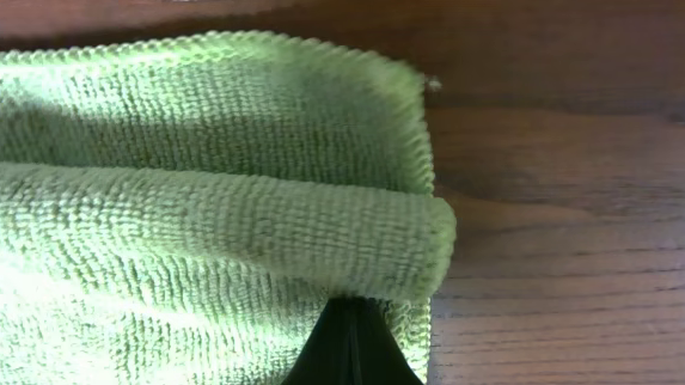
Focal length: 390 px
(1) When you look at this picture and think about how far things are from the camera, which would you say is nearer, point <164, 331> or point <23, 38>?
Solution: point <23, 38>
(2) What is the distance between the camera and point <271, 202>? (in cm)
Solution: 7.8
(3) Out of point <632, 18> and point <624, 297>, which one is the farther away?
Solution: point <624, 297>
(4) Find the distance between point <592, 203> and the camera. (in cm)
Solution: 8.3
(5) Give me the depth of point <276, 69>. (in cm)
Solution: 7.6
